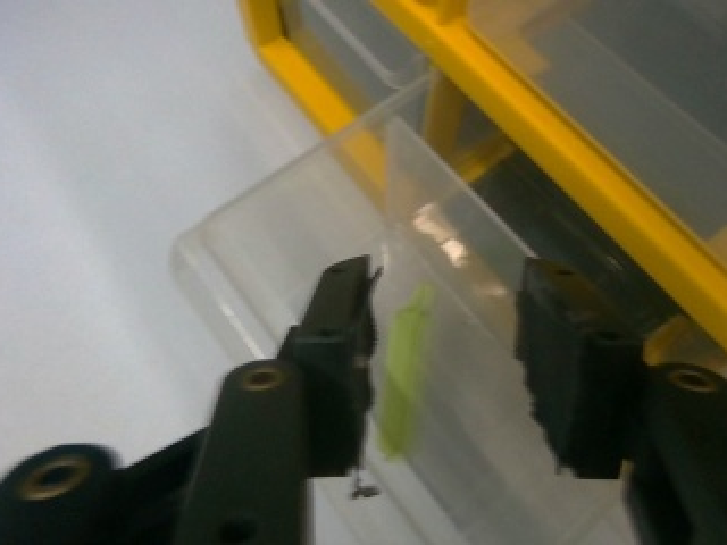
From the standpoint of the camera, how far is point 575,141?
125 millimetres

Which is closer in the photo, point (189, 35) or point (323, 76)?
point (323, 76)

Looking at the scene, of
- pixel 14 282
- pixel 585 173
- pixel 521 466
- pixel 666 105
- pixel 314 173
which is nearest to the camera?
pixel 666 105

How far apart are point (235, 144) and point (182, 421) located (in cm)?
14.4

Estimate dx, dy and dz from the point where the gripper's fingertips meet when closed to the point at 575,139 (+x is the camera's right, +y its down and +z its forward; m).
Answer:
(0.039, -0.041, 0.013)

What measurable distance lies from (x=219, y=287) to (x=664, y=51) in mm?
113

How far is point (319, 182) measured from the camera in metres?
0.15

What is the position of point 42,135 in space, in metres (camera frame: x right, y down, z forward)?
(-0.171, -0.074, 0.274)

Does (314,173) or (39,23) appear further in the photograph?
(39,23)

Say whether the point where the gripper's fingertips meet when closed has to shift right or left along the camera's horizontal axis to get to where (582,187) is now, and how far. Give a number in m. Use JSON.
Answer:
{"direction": "right", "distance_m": 0.041}

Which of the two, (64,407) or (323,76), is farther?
(323,76)

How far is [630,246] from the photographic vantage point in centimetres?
12.2

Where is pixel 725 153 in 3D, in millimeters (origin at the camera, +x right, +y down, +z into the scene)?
(73, -24, 94)

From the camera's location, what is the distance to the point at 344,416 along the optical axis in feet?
0.26

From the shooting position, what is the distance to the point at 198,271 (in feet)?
0.42

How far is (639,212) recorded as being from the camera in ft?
0.38

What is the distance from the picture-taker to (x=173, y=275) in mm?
241

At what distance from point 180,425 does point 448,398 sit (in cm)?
11.6

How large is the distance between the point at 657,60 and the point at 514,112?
0.131 feet

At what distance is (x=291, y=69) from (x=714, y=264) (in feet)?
0.72

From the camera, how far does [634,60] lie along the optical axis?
0.10m

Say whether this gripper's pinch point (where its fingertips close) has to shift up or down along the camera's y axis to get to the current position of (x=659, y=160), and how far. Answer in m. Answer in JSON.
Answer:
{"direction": "up", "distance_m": 0.032}

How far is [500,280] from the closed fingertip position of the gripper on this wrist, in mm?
56

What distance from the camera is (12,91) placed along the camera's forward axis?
0.29 m

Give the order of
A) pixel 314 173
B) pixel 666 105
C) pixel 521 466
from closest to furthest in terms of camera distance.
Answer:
pixel 666 105 < pixel 314 173 < pixel 521 466

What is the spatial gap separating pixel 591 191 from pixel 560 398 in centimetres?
6.4

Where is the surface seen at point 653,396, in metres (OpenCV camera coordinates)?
(0.041, 0.017, 0.067)
